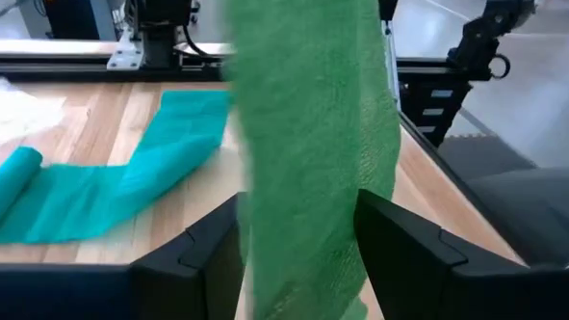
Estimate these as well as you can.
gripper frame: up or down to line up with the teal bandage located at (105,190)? Down.
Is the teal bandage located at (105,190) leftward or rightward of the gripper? Left.
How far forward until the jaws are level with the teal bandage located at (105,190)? 19.3 centimetres.
